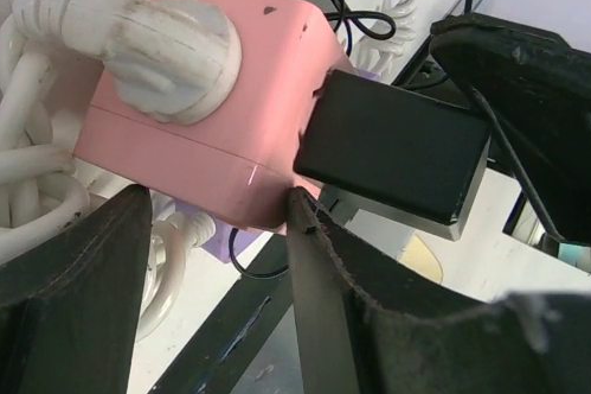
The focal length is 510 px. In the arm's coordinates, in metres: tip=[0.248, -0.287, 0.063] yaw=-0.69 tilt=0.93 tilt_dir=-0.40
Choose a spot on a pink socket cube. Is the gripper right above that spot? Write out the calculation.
Pink socket cube: pixel (216, 161)
Going straight down, the gripper lands at: (215, 194)
Gap right in the image ≈ -0.008 m
Gap up in the image ≈ 0.022 m
Image right, in the arm's axes = (cos(yaw), sin(yaw)) = (cos(-0.69), sin(-0.69)) = (0.771, -0.637)
Image up, in the arm's axes = (-sin(yaw), cos(yaw)) = (0.637, 0.771)
Move = gap right × image right + gap up × image up = -0.008 × (0.771, -0.637) + 0.022 × (0.637, 0.771) = (0.008, 0.022) m
Goal = tip + move = (0.248, -0.287) + (0.008, 0.022) = (0.256, -0.265) m
Length of the move = √(0.008² + 0.022²) = 0.023 m
Lined up (within 0.02 m)? 0.023 ≥ 0.02, so no
